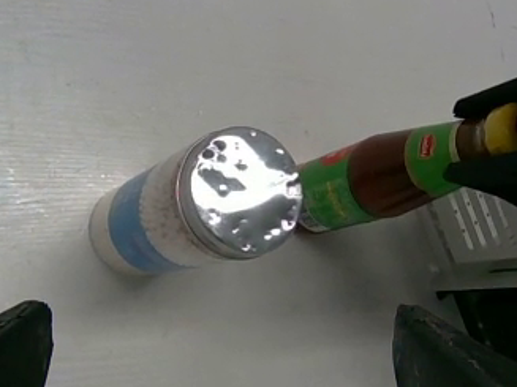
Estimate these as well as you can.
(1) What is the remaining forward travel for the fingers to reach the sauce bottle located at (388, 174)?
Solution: approx. 18.2 centimetres
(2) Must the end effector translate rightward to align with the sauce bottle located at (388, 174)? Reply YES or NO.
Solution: YES
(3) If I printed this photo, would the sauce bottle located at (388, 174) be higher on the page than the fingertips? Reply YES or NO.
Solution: YES
